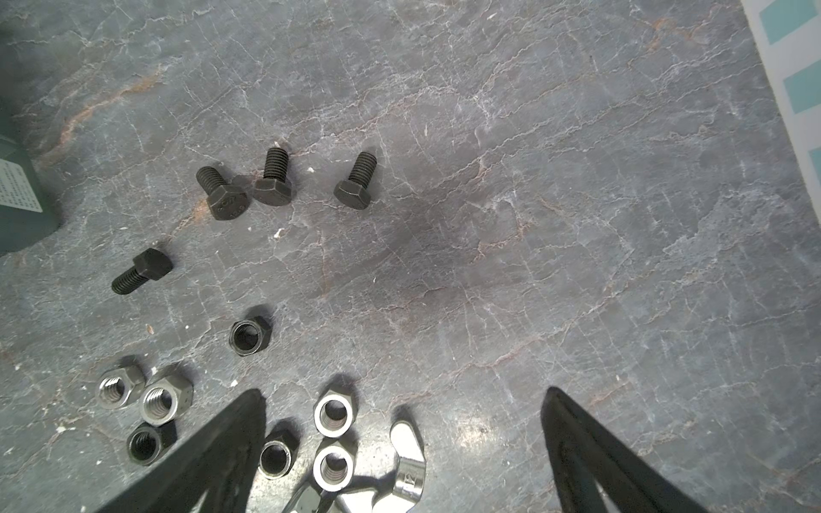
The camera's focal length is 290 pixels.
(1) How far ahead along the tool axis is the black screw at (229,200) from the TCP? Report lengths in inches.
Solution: 4.5 in
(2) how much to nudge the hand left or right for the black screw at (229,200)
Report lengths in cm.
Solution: 10.8 cm left
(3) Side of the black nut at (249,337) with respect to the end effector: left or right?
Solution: left
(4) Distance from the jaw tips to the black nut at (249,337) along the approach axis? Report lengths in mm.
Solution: 82 mm
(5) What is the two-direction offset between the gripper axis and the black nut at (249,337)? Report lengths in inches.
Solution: 3.9 in left; 1.9 in down
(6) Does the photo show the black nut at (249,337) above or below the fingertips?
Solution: above
